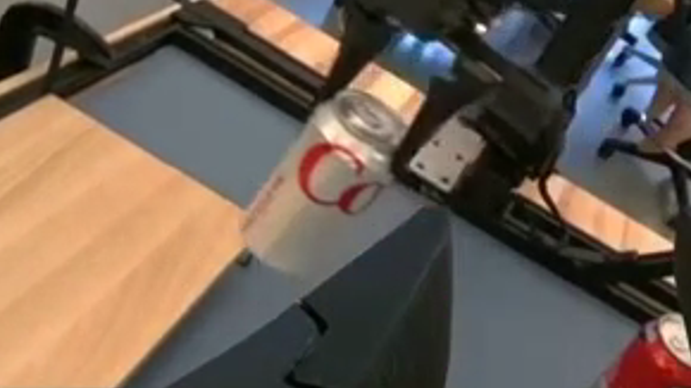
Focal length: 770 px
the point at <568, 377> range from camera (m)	0.711
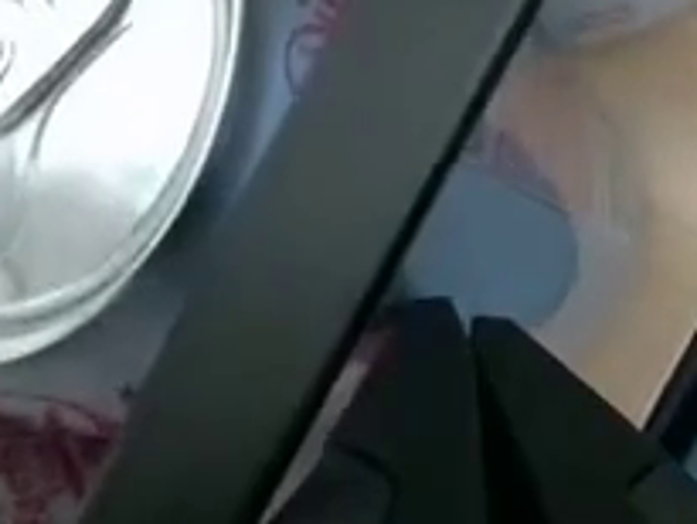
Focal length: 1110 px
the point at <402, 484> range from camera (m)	0.071
